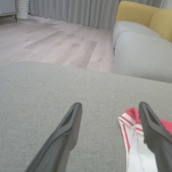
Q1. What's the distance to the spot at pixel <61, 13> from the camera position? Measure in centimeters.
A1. ~359.9 centimeters.

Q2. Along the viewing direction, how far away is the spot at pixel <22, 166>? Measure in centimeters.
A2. ~19.5 centimeters.

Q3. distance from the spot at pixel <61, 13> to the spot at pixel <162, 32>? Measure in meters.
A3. ~2.603 meters.

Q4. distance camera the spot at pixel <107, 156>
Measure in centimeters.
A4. ~20.7 centimeters.

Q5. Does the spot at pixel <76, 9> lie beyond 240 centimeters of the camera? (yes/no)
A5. Yes.

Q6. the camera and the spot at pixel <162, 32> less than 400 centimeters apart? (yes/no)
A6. Yes.

